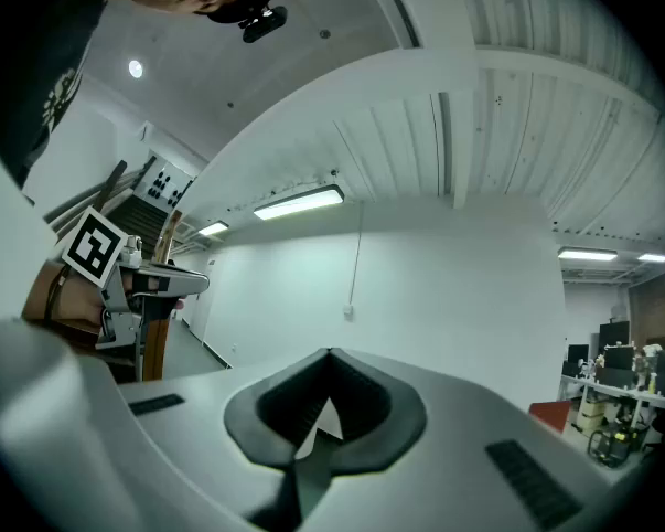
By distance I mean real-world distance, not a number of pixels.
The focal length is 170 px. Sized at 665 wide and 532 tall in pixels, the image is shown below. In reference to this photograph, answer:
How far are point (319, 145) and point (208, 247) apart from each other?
280.7 centimetres

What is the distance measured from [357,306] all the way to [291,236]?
1.05 meters

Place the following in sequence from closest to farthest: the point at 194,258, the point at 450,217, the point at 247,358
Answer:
the point at 450,217 < the point at 247,358 < the point at 194,258

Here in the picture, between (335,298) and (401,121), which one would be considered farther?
(335,298)

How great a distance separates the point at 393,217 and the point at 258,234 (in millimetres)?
1659

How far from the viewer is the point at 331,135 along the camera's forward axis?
94.6cm

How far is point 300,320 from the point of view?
1423 millimetres

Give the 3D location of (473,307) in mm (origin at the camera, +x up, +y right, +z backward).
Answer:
(-277, 950, -915)

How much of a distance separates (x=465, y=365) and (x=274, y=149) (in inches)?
79.75

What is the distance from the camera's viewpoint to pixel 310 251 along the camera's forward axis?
161.5 centimetres

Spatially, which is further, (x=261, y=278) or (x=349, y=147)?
(x=261, y=278)

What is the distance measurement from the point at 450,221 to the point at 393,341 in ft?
3.34

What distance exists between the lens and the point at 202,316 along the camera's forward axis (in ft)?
7.00

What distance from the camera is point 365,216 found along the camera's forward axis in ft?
4.85

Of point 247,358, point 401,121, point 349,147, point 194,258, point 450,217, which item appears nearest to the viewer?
point 401,121

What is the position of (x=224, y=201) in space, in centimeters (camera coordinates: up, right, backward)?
(76.1, -126.5, -167.3)

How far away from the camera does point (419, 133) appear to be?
83.2 cm

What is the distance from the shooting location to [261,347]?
1.51 m

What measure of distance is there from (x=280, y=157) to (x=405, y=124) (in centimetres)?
91.9

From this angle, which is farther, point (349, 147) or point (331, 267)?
point (331, 267)

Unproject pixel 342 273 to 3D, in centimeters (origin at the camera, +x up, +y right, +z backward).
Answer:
(-6.1, 8.4, -140.1)

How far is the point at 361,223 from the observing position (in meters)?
1.48

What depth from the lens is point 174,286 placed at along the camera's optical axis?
166 millimetres
